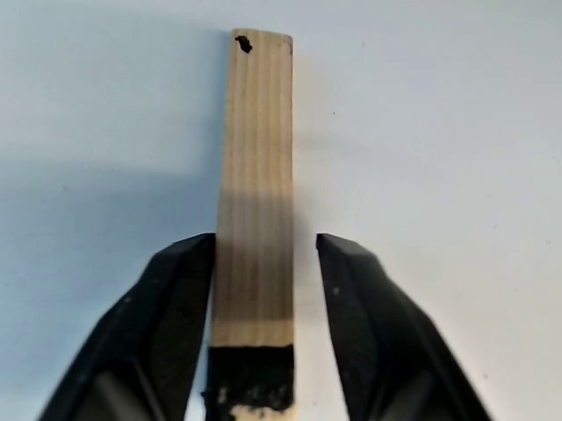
Need depth of the crossbar located at column 255, row 157 from the camera. 4.1 inches
What's the range from the camera to the spot at column 293, row 149? 4.7 inches
Distance of the spot at column 236, row 302 from the lens? 3.5 inches
i need the depth for the spot at column 396, row 214 4.7 inches
